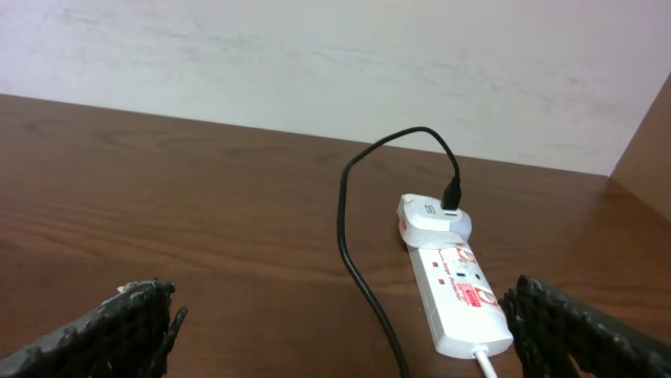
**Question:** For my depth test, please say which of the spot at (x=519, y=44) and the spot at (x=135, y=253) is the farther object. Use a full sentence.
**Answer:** Of the spot at (x=519, y=44) and the spot at (x=135, y=253), the one sitting further away is the spot at (x=519, y=44).

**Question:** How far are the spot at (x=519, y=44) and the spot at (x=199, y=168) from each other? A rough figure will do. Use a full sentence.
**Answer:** The spot at (x=519, y=44) and the spot at (x=199, y=168) sit about 53cm from each other.

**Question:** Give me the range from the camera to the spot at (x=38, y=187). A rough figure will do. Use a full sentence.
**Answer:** The estimated depth of the spot at (x=38, y=187) from the camera is 39cm.

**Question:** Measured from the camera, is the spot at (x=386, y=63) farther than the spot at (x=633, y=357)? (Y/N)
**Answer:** Y.

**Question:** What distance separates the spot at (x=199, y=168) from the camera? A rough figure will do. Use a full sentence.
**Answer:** The estimated depth of the spot at (x=199, y=168) from the camera is 47cm.

